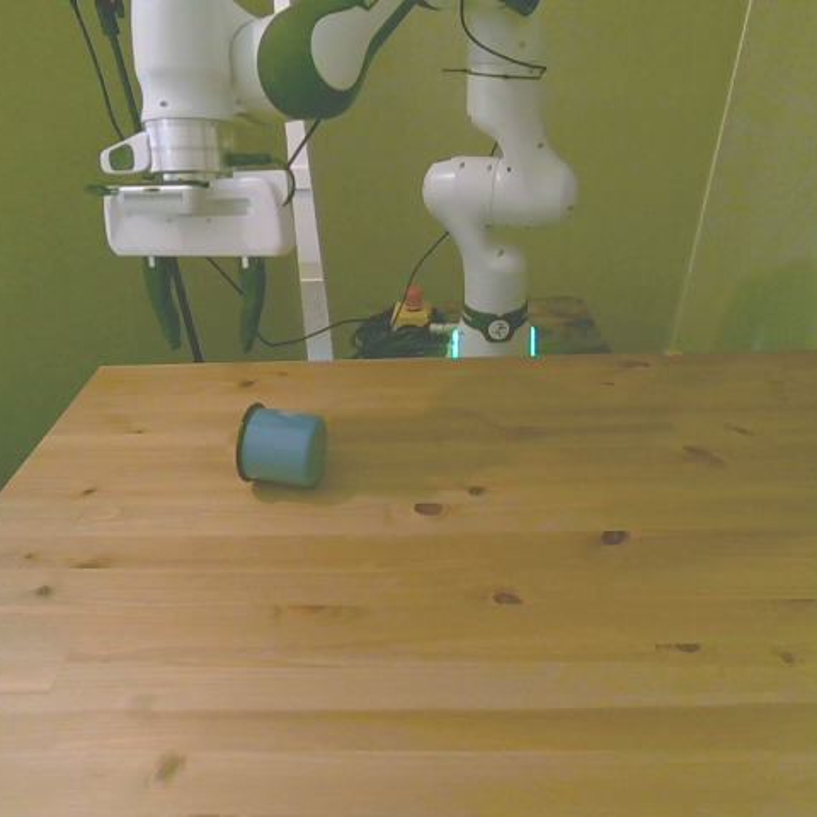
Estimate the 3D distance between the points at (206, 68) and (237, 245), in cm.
15.8
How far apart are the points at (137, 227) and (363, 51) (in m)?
0.283
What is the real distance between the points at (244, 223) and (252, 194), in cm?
2.9
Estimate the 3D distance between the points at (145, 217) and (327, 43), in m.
0.247
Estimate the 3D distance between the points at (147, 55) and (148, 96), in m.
0.034
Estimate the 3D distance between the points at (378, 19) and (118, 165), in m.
0.290
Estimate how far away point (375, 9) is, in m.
0.639
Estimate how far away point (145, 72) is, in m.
0.604
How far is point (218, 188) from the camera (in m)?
0.642
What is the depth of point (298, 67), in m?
0.588
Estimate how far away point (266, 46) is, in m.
0.591
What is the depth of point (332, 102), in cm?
61.9
